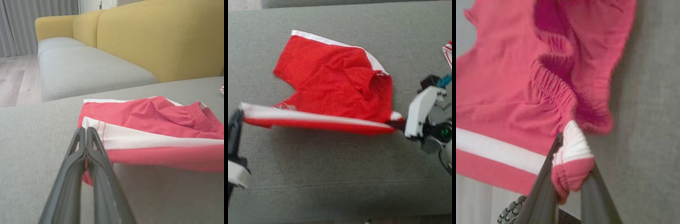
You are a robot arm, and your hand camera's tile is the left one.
Seen from the camera, the garment @ (x=165, y=124) lies at a depth of 0.31 m.
Ranking the surface at (x=73, y=36) and the surface at (x=65, y=112) by depth, the farther comes out as the surface at (x=73, y=36).
The surface at (x=48, y=19) is at a depth of 2.34 m.
From the garment @ (x=165, y=124) to the surface at (x=65, y=112) it is 0.23 m.
Seen from the camera, of the surface at (x=206, y=13) and the surface at (x=33, y=81) the further one is the surface at (x=33, y=81).
The surface at (x=65, y=124) sits 0.33 m from the camera.
The surface at (x=223, y=10) lies at roughly 0.69 m from the camera.
